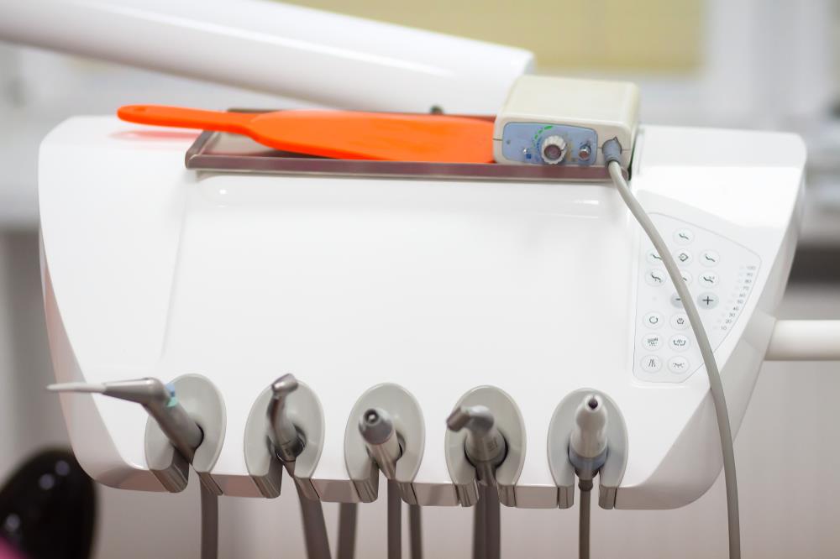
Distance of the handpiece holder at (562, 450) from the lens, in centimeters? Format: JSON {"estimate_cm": 91.2}
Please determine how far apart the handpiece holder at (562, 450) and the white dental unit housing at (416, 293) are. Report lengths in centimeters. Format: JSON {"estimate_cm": 15.1}
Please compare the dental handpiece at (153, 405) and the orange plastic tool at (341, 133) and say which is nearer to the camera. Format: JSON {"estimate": "dental handpiece"}
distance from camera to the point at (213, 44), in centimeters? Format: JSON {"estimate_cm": 118.0}
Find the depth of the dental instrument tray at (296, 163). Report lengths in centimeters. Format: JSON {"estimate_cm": 102.0}
